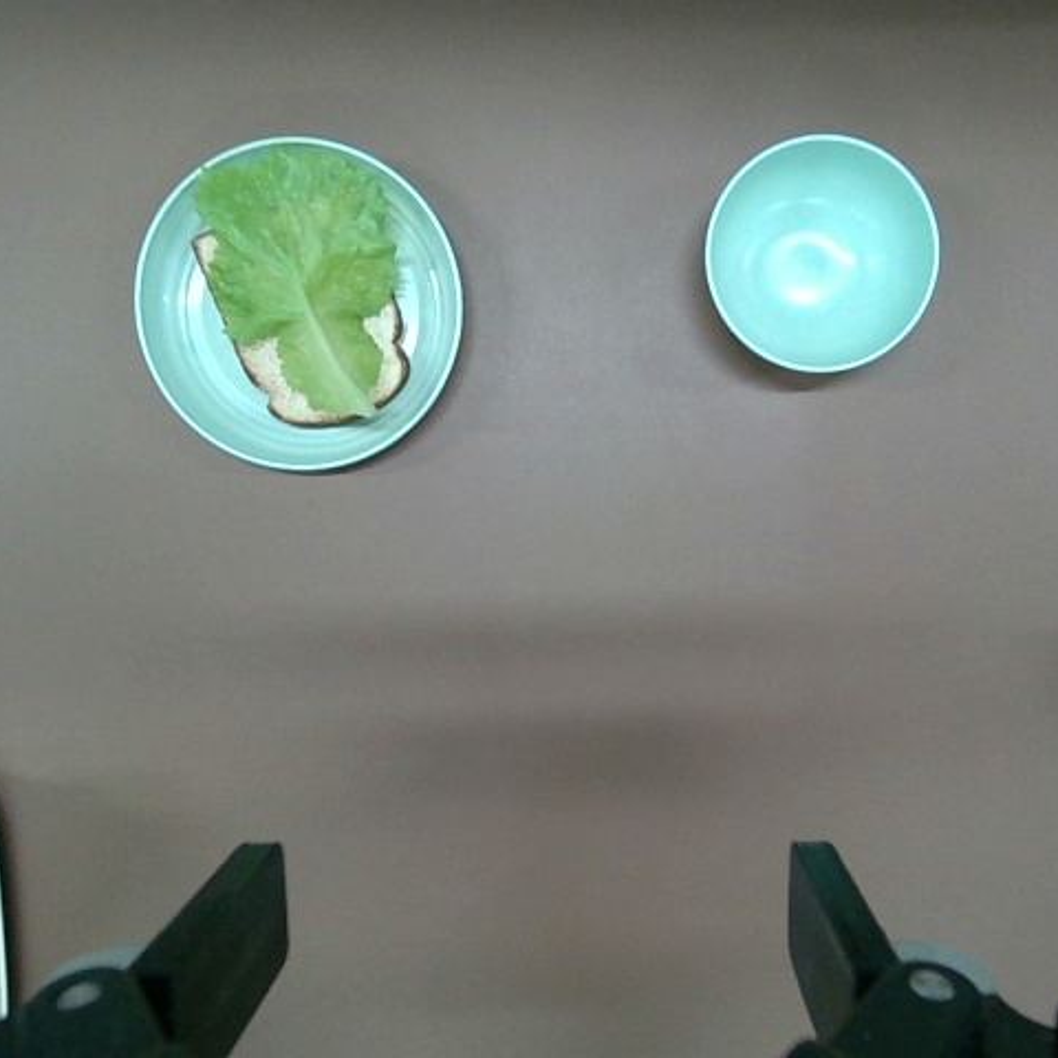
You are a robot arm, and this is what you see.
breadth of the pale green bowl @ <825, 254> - 13.7 centimetres
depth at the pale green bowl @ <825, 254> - 53.2 centimetres
